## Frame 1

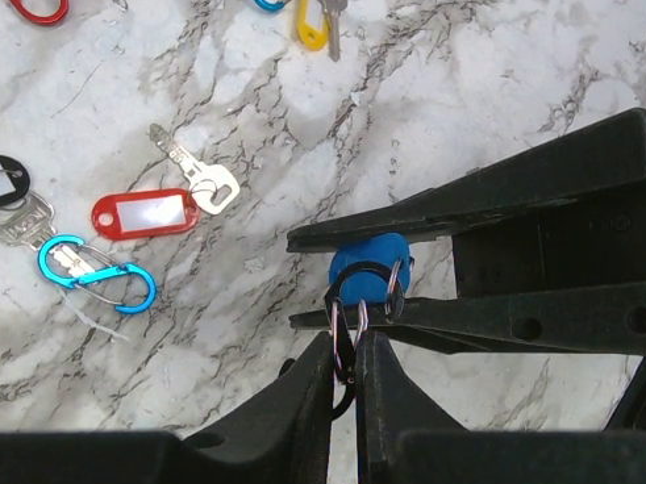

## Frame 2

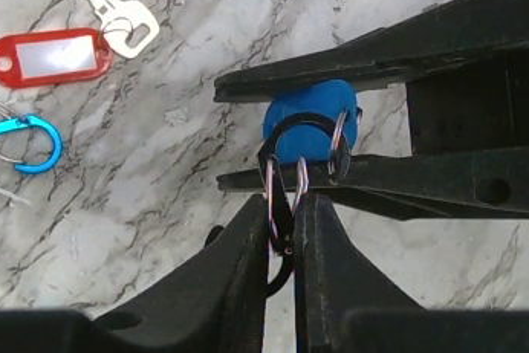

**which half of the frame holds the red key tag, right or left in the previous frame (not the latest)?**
Left.

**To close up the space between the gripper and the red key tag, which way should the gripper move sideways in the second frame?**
Left.

